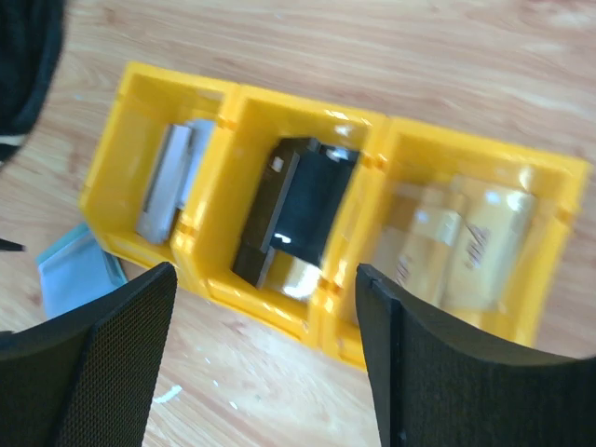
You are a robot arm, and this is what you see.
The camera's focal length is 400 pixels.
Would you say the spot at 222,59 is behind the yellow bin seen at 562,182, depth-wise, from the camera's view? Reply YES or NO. YES.
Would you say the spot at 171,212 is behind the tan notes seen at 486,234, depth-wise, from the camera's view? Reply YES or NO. YES.
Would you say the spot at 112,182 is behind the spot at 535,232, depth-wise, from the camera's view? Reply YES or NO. YES.
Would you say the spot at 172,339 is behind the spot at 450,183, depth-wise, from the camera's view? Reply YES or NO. YES.
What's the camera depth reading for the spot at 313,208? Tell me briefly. 33.0cm from the camera.
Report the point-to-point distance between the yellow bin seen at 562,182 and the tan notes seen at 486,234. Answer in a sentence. That's roughly 7.5cm.
